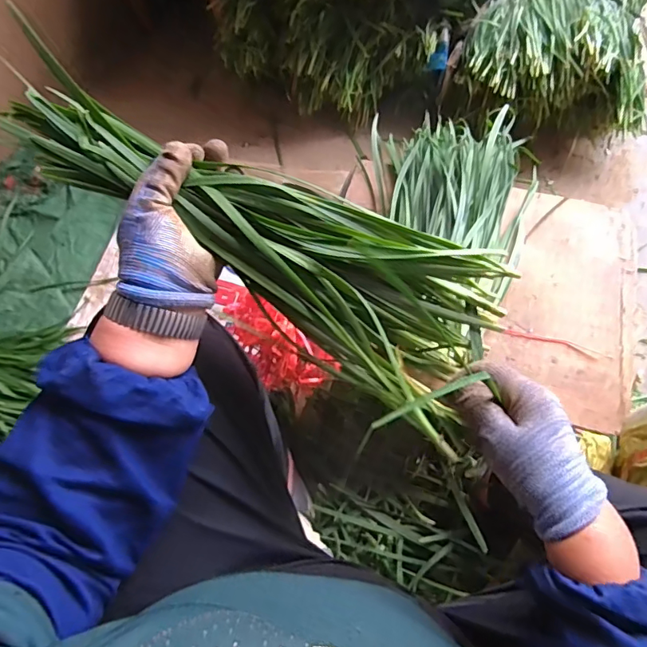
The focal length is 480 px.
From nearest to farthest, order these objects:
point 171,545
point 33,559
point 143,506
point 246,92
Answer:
point 33,559 < point 143,506 < point 171,545 < point 246,92

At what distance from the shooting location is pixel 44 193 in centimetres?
110.7

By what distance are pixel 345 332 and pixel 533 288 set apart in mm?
406

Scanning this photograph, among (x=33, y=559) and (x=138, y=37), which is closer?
(x=33, y=559)

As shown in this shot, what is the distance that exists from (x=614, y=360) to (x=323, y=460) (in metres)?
0.475

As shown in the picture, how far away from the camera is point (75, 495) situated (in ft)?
1.111

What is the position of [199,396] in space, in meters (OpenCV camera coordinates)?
(-0.096, 0.056, 0.385)

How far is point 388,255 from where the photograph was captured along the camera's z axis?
1.228 ft

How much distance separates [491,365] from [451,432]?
68 millimetres

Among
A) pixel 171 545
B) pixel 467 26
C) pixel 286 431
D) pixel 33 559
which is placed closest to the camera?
pixel 33 559

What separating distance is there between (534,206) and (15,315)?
3.312 feet

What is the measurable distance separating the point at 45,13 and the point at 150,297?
110.9cm

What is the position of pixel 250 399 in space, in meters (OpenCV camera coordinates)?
(-0.073, 0.077, 0.502)

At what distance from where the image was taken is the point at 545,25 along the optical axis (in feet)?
2.990

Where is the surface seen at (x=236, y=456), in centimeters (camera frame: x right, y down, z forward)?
(-8.0, 12.4, 46.1)

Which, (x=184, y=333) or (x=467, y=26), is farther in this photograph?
(x=467, y=26)

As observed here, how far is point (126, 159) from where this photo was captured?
1.213 ft

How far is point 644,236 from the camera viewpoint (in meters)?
0.995

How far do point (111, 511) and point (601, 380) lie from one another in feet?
1.901

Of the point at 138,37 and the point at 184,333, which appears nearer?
the point at 184,333

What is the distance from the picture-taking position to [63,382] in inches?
13.32

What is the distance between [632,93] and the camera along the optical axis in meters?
0.928

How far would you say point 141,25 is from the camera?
124.6 centimetres
